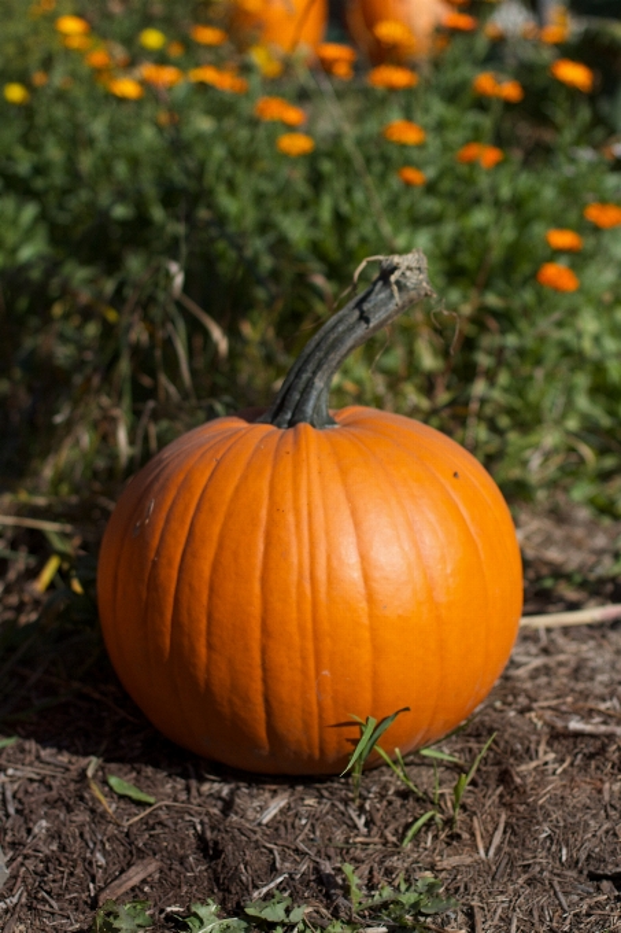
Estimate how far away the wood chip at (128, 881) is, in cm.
198.2
